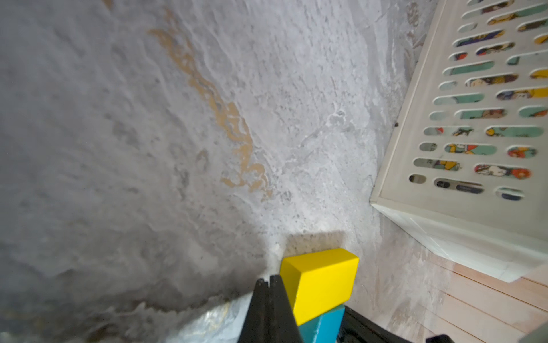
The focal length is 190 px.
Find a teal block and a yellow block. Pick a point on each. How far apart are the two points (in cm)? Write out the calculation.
Teal block: at (318, 330), depth ≈ 11.4 cm
Yellow block: at (318, 275), depth ≈ 10.6 cm
Offset across the image ≈ 3.5 cm
Depth offset = 11.4 - 10.6 = 0.8 cm
Total distance = √(offset across the image² + depth offset²) = √(3.5² + 0.8²) = 3.6 cm
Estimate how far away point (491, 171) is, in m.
0.116
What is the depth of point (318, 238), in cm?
12.6
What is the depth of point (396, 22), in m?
0.138
